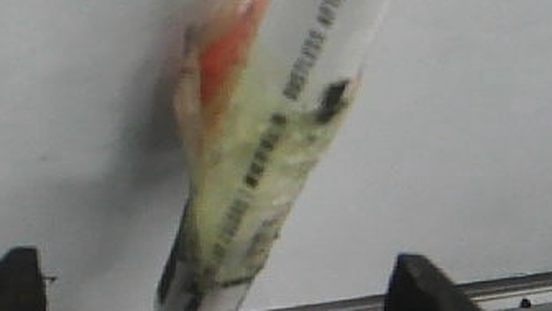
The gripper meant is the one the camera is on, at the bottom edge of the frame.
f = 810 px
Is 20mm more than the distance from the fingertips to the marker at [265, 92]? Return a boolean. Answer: false
